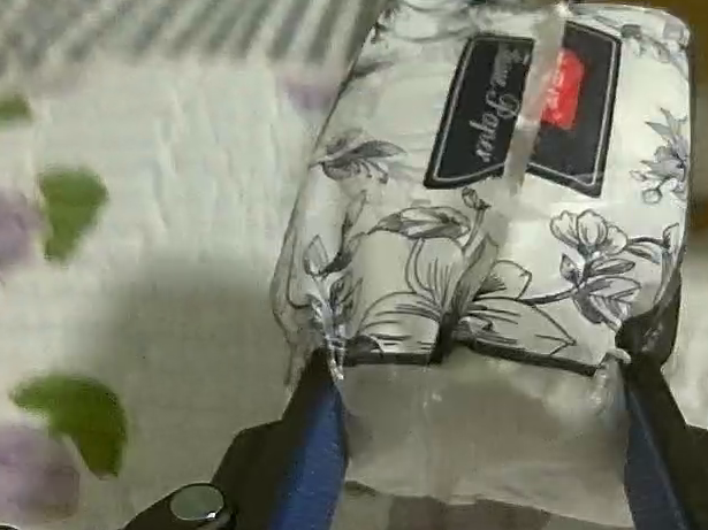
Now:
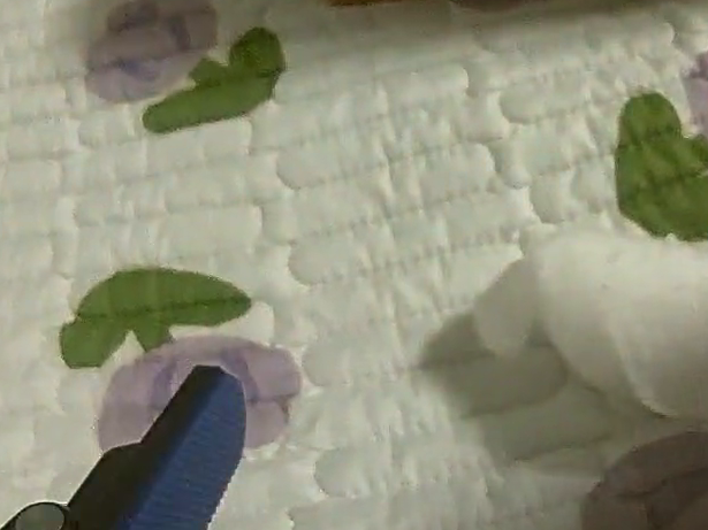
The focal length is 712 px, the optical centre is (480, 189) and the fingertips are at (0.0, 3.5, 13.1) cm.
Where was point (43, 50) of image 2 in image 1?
[280, 201]
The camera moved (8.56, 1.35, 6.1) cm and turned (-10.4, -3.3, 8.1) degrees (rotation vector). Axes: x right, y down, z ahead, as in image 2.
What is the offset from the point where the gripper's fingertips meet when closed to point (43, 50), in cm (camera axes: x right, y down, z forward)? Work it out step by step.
In image 1: (280, 201)
Lens distortion: too large to triangulate
Depth ≈ 20.7 cm
Right of the camera ≈ -14.9 cm
Down from the camera ≈ -4.8 cm
Offset = (right, down, depth) − fingertips = (-14.9, -4.8, 20.7) − (0.0, 3.5, 13.1) = (-14.9, -8.3, 7.6) cm
Between the fingers? no
